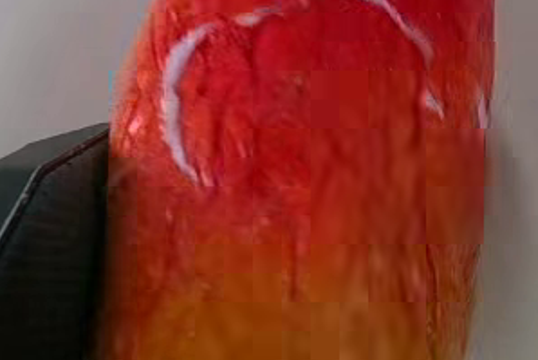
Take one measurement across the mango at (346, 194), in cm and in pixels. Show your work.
Physical size ≈ 4.4 cm
Opposite edges: (111, 163), (483, 212)
Size in pixels = √((483 − 111)² + (212 − 163)²) = 375 px
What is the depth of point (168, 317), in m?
0.07
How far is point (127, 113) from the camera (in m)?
0.08
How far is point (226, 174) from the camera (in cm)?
7.4
